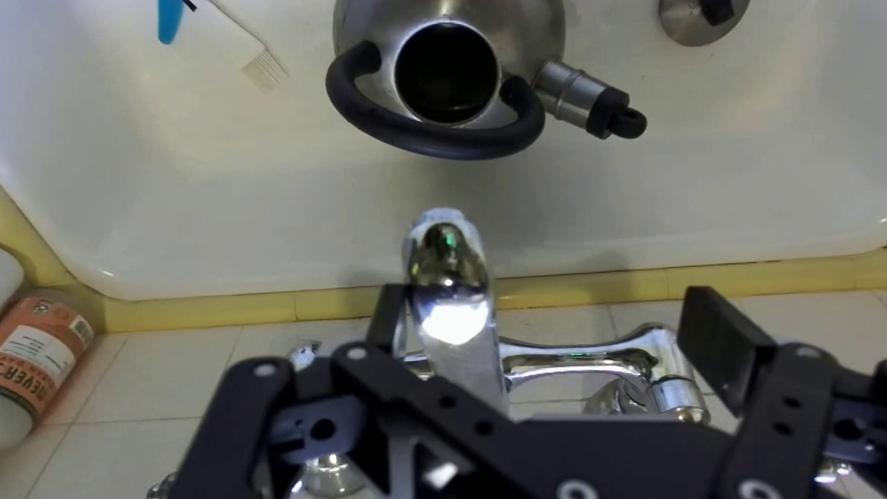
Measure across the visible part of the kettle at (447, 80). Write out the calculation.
Real size ≈ 19.0 cm
Edge pixels: (326, 80), (598, 80)
Size in the image = 598 − 326 = 272 px
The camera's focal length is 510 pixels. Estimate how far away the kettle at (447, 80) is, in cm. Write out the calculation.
Distance = focal length × real size ÷ size in the image = 510 × 19.0 ÷ 272 = 35.6 cm
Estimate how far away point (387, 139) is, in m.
0.284
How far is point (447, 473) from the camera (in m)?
0.084
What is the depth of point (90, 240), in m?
0.445
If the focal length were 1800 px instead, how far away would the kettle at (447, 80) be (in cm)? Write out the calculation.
Distance = focal length × real size ÷ size in the image = 1800 × 19.0 ÷ 272 = 125.7 cm
